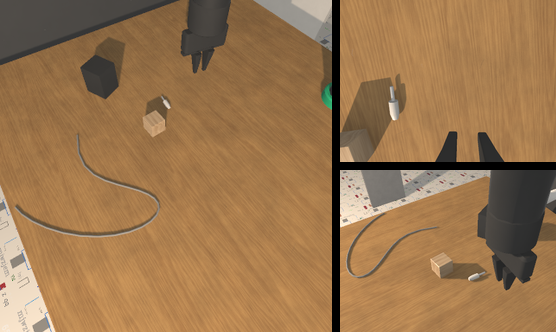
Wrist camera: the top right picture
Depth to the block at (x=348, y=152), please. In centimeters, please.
Approximately 19.1cm.

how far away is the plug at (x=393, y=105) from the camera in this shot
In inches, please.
About 7.8in from the camera.

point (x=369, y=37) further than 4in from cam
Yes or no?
yes

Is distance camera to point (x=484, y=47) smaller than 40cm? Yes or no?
yes

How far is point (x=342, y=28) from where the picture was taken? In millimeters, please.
About 189mm.

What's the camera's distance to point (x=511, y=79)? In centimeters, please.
About 18.7cm from the camera.

